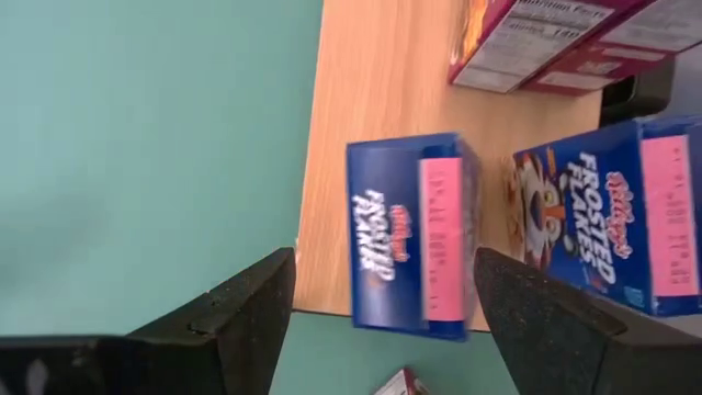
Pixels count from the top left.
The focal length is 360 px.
the pink Raisin Bran box at pixel x=520, y=32 side relative to gripper (left/right): Right.
Own-frame vertical fingertip shift toward the pink Raisin Bran box at pixel x=520, y=32: Up.
approach-axis distance from the jaw tips to the pink Raisin Bran box at pixel x=520, y=32: 7.6 centimetres.
